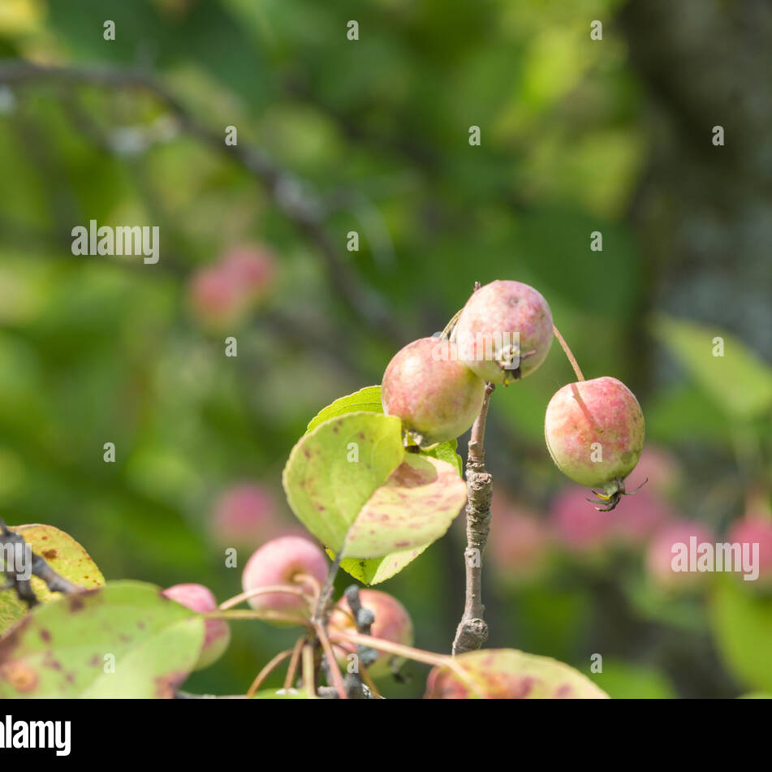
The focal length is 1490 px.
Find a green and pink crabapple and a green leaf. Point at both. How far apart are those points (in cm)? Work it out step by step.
Green and pink crabapple: at (596, 434), depth ~ 38.7 cm
Green leaf: at (370, 489), depth ~ 37.5 cm
Gap in the image plane ~ 5.9 cm
Depth gap = 38.7 - 37.5 = 1.2 cm
Total distance = sqrt(gap in the image plane**2 + depth gap**2) = sqrt(5.9**2 + 1.2**2) = 6.0 cm
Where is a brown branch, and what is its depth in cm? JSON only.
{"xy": [476, 536], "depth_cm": 37.7}
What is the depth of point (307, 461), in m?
0.36
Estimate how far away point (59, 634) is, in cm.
33.4
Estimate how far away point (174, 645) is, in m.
0.34
